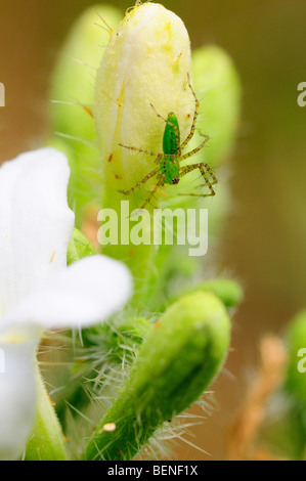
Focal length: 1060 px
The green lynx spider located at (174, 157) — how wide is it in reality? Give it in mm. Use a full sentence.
To grasp the green lynx spider located at (174, 157), the gripper must open about 8mm.

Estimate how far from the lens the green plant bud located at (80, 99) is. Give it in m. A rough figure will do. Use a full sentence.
From the lens, the green plant bud located at (80, 99) is about 0.10m away.

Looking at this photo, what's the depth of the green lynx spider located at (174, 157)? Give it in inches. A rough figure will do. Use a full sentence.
In this image, the depth of the green lynx spider located at (174, 157) is roughly 3in.

